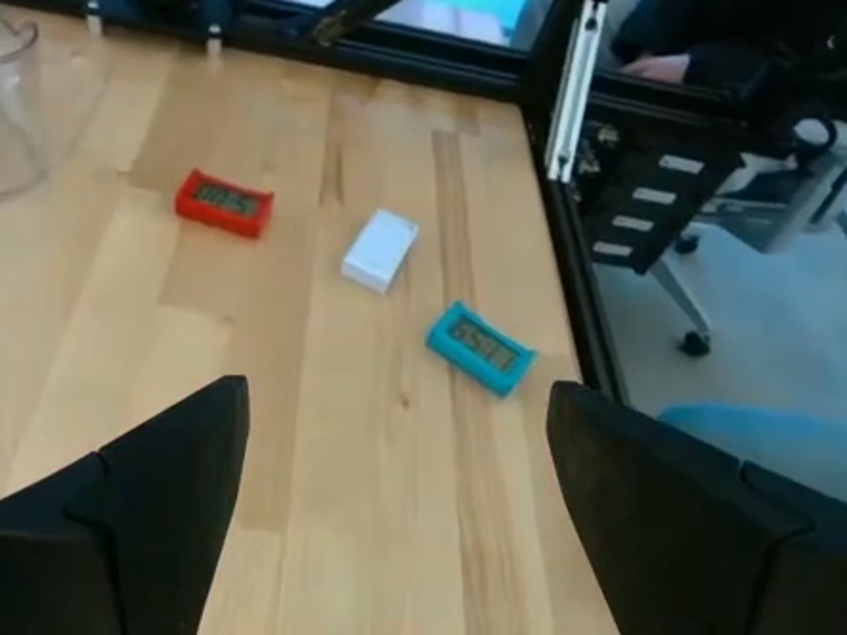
From the camera's view, to catch the red block at <222, 203> before it topples sideways into the white block at <379, 249>, put the support on its left or right side?

Right.

From the camera's view, which side of the red block at <222, 203> should you push, left or right, to slide it toward the teal block at <480, 347>?

Left.

